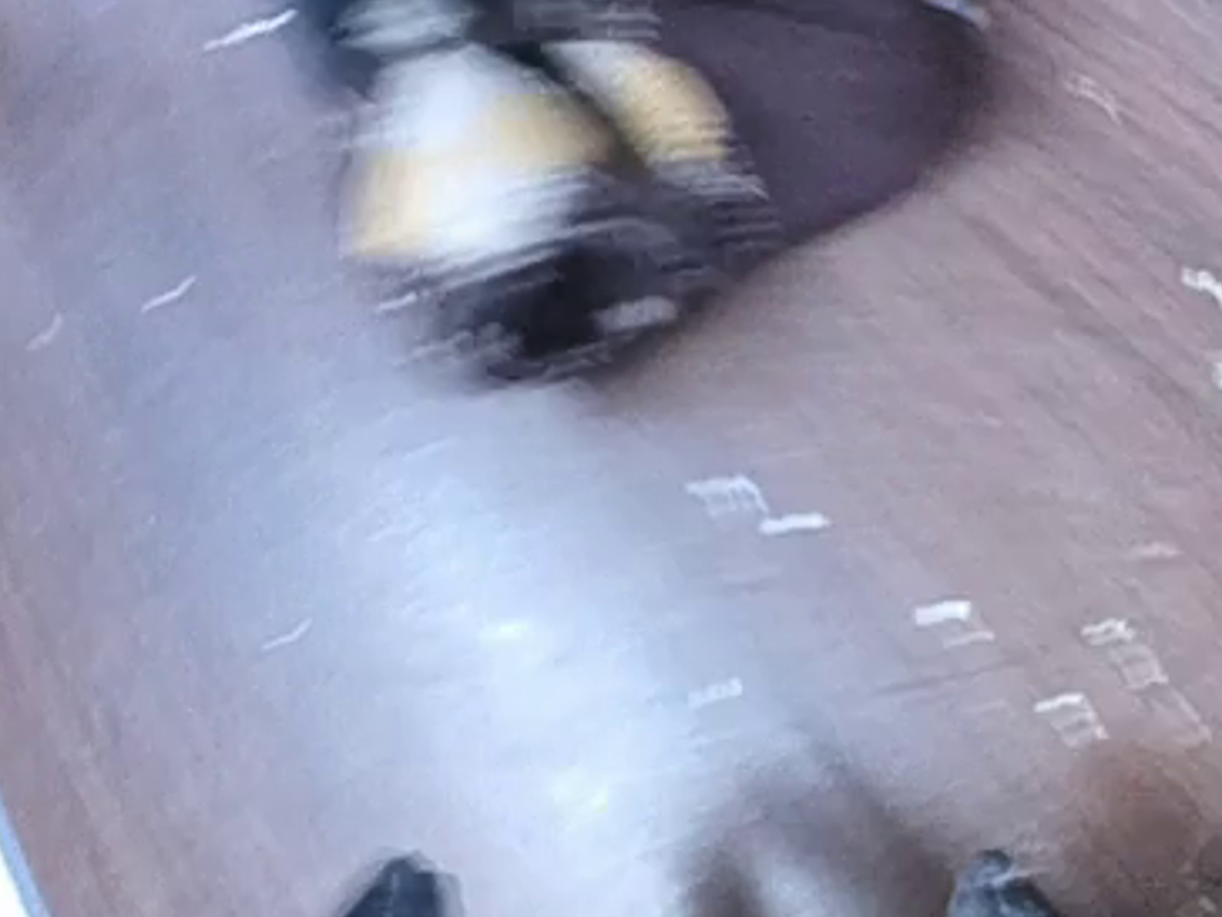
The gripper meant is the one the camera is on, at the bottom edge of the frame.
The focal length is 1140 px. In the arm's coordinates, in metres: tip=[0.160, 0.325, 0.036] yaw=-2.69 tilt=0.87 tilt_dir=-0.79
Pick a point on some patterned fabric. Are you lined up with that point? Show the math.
Patterned fabric: pixel (562, 189)
Where the gripper would land if it went straight down: (785, 879)
Error right in the picture ~ -0.013 m
Error up in the picture ~ 0.073 m
Picture right, in the arm's axes = (cos(yaw), sin(yaw)) = (cos(-2.69), sin(-2.69)) = (-0.900, -0.436)
Picture up, in the arm's axes = (-sin(yaw), cos(yaw)) = (0.436, -0.900)
Move = error right * picture right + error up * picture up = -0.013 * (-0.900, -0.436) + 0.073 * (0.436, -0.900) = (0.044, -0.060) m
New position = tip + move = (0.160, 0.325) + (0.044, -0.060) = (0.204, 0.265) m
Length of the move = sqrt(0.044**2 + (-0.060)**2) = 0.074 m
Lined up (within 0.02 m)? 0.074 >= 0.02, so no
